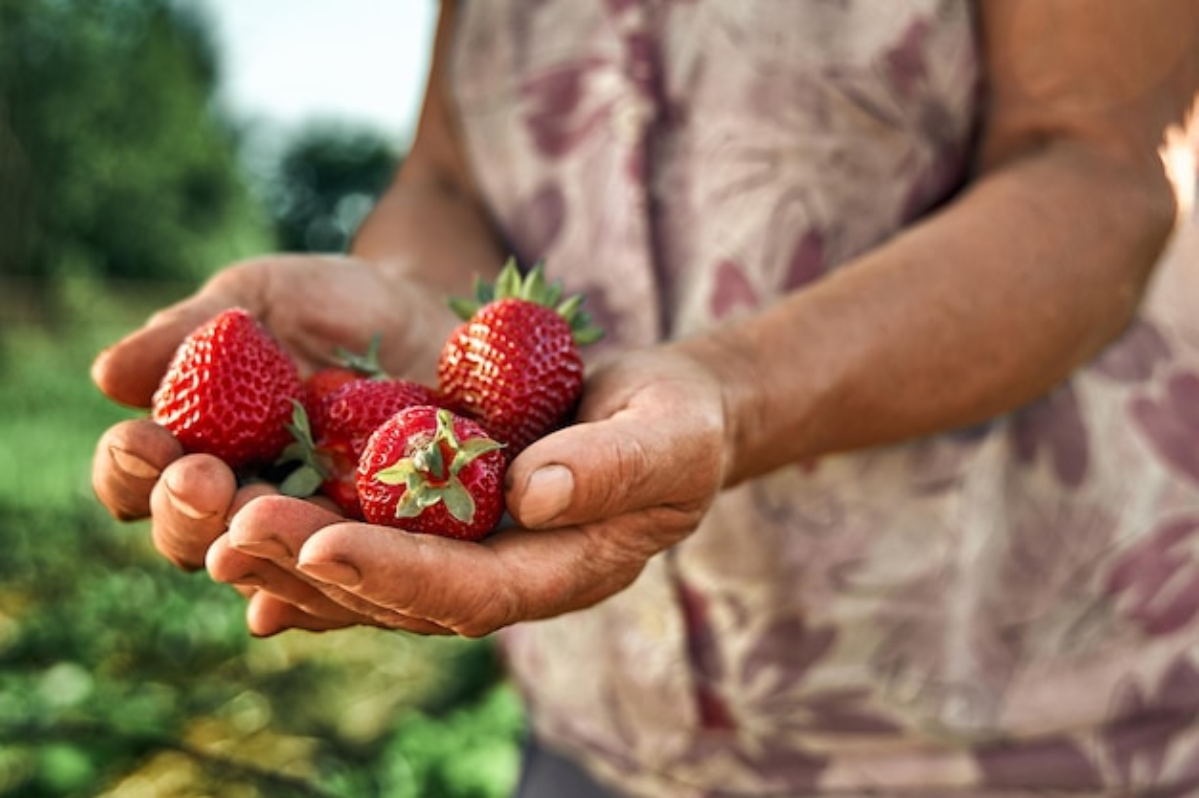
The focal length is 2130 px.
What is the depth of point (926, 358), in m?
0.538
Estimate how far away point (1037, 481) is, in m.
0.580
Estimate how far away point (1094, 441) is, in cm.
57.5
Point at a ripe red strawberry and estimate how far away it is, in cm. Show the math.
Location: (516, 356)
Endpoints: (508, 456), (539, 265)
Apparent size = sqrt((539 - 508)^2 + (456 - 265)^2) = 193 px
True size: about 5.0 cm
Distance from the camera = focal length * true size / apparent size = 2130 * 5.0 / 193 = 55.2 cm
